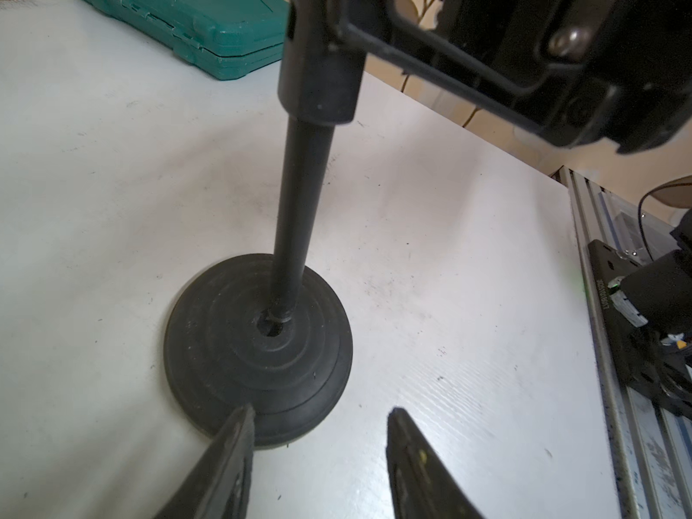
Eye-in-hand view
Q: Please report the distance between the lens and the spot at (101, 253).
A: Around 17.3 centimeters
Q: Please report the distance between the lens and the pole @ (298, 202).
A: Around 10.6 centimeters
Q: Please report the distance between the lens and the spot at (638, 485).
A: Around 21.5 centimeters
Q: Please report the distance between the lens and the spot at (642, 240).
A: Around 46.7 centimeters
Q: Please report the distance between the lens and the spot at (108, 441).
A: Around 12.7 centimeters
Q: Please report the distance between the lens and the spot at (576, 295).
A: Around 32.9 centimeters
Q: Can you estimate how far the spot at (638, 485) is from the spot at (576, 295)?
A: Around 16.3 centimeters
